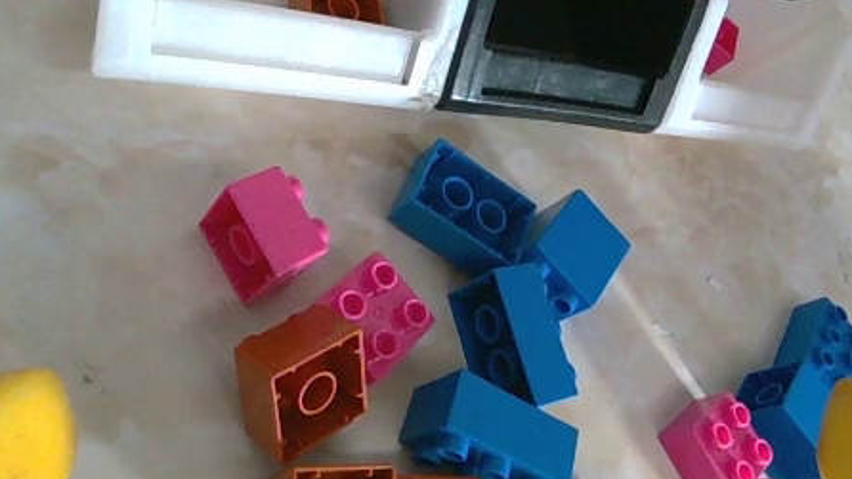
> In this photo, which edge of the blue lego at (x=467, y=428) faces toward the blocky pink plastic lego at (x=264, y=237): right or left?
Left.
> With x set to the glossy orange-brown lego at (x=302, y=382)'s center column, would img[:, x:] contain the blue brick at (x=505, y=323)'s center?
Yes.
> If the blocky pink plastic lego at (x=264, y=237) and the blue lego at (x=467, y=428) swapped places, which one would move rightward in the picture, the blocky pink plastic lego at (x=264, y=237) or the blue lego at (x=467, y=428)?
The blocky pink plastic lego.
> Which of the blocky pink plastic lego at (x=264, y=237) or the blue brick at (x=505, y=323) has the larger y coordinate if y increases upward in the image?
The blocky pink plastic lego.
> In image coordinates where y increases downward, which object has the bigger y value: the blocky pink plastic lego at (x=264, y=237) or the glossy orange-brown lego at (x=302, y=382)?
The glossy orange-brown lego.
